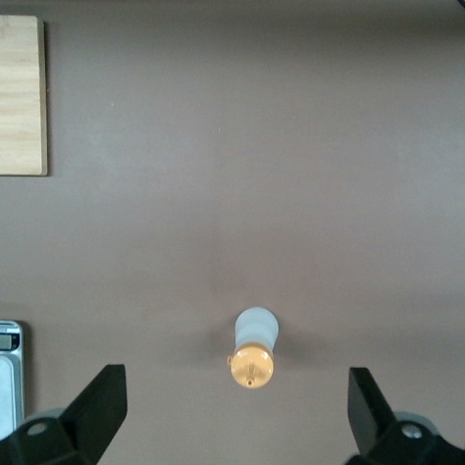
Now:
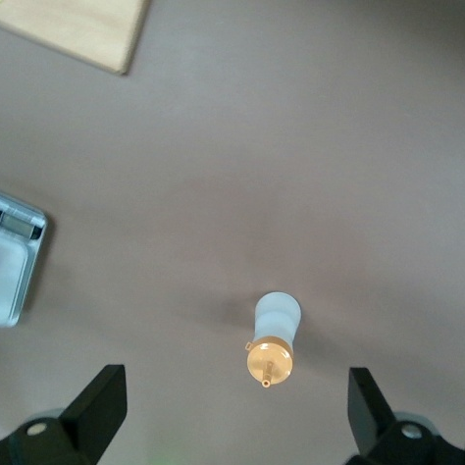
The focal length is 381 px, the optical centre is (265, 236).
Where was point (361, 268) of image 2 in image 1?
[311, 259]
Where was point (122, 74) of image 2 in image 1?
[45, 175]
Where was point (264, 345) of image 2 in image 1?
[241, 353]
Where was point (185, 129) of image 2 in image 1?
[116, 199]
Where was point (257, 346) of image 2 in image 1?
[235, 356]
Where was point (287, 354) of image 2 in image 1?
[266, 354]
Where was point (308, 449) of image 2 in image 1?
[337, 446]
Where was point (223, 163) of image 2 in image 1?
[158, 216]
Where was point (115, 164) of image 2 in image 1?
[66, 252]
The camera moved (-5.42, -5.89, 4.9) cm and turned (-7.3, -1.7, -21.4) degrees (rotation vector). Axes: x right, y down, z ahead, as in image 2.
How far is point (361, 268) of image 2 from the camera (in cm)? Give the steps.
Match in image 1: (311, 259)
Lens distortion: small
Without the rotation = (311, 259) rotated by (7.3, 1.7, 21.4) degrees = (320, 229)
Shift in x = 320 - 361 = -41 px
Pixels from centre = 320 - 265 = 55 px
Depth = (focal length * move right - pixels from centre * move ahead) / shift = (381 * (-5.42) - 55 * 4.9) / (-41) = (-2065.02 - 269.5) / (-41) = -2334.52 / (-41) = 56.9 cm
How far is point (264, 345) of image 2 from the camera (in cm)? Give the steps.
Match in image 1: (241, 353)
Lens distortion: small
Without the rotation = (241, 353) rotated by (7.3, 1.7, 21.4) degrees = (222, 288)
Shift in y = 288 - 345 = -57 px
Pixels from centre = 288 - 236 = 52 px
Depth = (focal length * move down - pixels from centre * move ahead) / shift = (381 * (-5.89) - 52 * 4.9) / (-57) = (-2244.09 - 254.8) / (-57) = -2498.89 / (-57) = 43.8 cm
